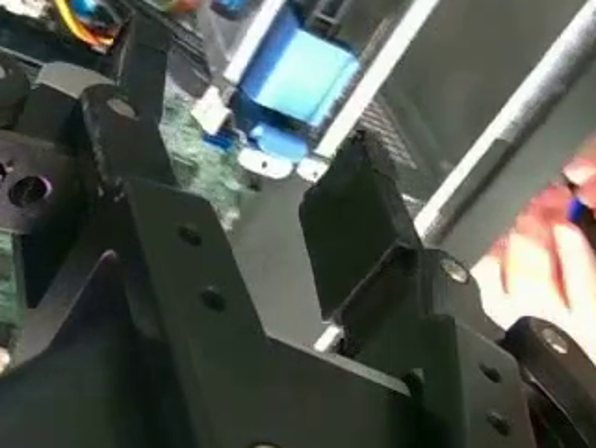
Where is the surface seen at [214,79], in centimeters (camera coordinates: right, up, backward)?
(-2.8, 4.8, -24.2)

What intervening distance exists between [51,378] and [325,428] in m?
0.029

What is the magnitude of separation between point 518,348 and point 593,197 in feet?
1.214

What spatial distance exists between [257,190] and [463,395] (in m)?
0.326

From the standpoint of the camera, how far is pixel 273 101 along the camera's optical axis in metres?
0.225

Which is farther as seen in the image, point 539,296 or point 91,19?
point 539,296

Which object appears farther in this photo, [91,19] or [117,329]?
[91,19]

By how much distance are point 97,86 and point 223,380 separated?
0.062m

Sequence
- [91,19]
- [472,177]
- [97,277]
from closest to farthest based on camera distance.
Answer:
[97,277], [472,177], [91,19]

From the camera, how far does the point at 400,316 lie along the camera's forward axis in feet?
0.373

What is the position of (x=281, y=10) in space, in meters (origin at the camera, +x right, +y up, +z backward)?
(-0.005, 0.065, -0.220)

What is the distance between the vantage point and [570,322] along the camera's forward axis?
47.1cm

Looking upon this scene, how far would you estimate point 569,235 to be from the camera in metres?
0.464

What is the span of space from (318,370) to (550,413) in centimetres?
4.2

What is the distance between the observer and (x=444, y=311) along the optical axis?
11.6 cm

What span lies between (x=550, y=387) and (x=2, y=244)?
0.356 meters

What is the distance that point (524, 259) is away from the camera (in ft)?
1.596

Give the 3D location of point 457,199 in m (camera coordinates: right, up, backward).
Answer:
(0.052, 0.009, -0.255)

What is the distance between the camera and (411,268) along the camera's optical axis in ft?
0.411

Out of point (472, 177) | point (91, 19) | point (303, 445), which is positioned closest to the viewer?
point (303, 445)

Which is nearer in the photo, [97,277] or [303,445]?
[303,445]

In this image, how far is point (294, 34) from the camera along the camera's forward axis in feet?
0.696

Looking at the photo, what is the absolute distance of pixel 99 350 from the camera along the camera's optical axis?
2.92 inches
